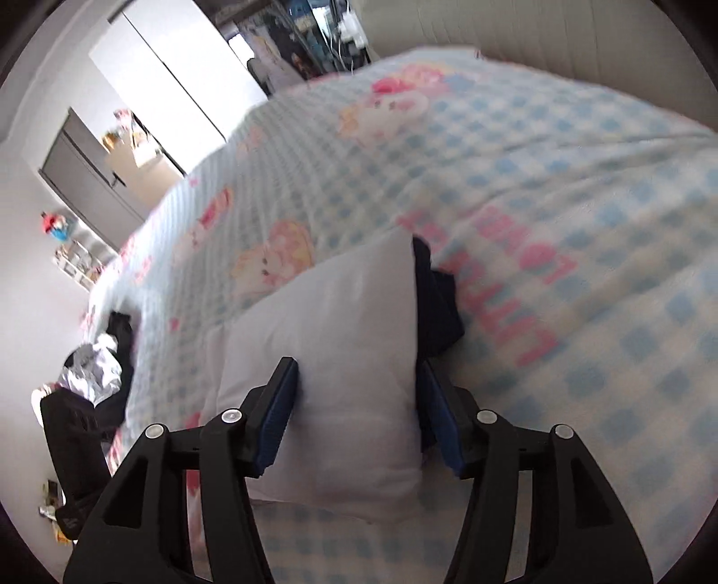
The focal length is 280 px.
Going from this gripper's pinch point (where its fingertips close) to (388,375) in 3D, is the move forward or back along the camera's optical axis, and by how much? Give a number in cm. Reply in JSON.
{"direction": "back", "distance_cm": 2.9}

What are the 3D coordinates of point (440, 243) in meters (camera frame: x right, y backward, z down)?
(0.061, -0.188, -0.035)

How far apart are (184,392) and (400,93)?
538 millimetres

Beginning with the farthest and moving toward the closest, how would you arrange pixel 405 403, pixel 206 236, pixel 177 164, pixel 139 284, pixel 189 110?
pixel 177 164 > pixel 189 110 > pixel 139 284 > pixel 206 236 > pixel 405 403

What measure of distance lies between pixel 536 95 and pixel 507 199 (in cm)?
15.7

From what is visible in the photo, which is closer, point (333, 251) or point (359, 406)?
point (359, 406)

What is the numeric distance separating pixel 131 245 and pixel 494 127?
1290mm

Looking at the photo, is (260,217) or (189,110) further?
(189,110)

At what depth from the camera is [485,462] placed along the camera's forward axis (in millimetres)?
56

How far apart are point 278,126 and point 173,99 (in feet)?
4.47

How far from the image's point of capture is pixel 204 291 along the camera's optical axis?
43.6 cm

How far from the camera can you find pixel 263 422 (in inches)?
2.92

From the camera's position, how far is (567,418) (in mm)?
81

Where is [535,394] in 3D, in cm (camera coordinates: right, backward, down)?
(8.1, -9.9, 4.6)

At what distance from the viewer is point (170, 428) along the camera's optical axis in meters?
0.30

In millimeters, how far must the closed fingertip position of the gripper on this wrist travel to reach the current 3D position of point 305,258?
224

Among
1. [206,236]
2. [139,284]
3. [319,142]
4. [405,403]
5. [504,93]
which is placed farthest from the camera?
[139,284]

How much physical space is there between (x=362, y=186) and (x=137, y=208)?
2454mm

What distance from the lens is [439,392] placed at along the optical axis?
8.7cm

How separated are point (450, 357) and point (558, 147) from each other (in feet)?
0.62

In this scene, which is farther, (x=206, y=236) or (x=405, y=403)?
(x=206, y=236)

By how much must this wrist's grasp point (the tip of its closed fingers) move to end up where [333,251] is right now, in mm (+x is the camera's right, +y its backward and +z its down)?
(-24, -161, -80)

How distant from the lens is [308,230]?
34.4 centimetres

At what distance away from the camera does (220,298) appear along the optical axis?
0.40m

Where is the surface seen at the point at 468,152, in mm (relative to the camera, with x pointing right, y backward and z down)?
(103, -215, -128)

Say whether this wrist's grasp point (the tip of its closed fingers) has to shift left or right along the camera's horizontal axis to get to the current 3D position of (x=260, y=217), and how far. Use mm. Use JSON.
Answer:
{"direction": "left", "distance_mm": 169}

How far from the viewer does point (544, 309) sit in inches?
4.65
